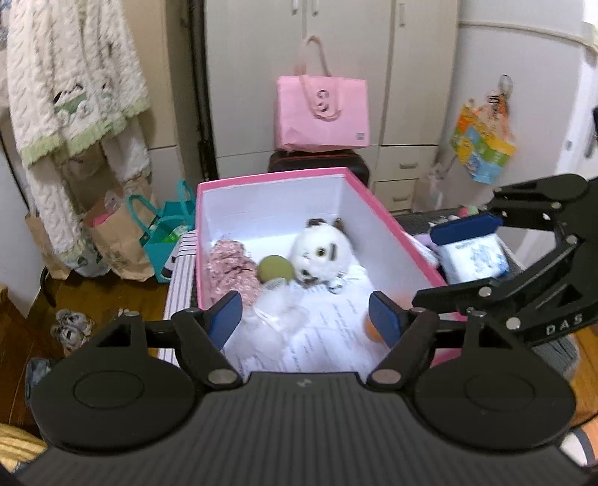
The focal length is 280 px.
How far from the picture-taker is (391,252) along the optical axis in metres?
0.304

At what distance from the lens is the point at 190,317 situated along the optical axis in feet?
0.307

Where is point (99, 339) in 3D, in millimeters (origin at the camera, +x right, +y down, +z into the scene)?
(-64, 34, 66)

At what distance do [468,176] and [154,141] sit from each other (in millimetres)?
1370

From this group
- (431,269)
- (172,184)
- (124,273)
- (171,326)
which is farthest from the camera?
(172,184)

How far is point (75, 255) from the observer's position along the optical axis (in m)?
0.653

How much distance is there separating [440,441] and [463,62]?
1.387 m

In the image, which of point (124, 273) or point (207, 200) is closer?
point (207, 200)

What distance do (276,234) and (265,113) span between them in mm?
712

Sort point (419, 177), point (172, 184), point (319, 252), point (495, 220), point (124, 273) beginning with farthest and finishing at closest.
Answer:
point (419, 177), point (172, 184), point (124, 273), point (319, 252), point (495, 220)

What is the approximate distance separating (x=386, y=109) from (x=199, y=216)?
1.028 meters

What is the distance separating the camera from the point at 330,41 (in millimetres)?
841

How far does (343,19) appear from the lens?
79.1cm

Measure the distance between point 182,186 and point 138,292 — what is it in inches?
20.60

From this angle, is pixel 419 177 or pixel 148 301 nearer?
pixel 148 301

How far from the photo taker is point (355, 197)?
0.370 metres

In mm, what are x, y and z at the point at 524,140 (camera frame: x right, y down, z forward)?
(776, -318, 704)

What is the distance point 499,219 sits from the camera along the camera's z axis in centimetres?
16.7

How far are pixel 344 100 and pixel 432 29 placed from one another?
1.827 feet

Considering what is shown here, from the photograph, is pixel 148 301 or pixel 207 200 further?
pixel 148 301

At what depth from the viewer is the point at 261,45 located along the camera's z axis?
805mm

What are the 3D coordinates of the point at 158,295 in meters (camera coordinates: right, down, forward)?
(-0.630, 0.281, 1.092)

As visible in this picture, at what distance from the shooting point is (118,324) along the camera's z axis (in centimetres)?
7.8
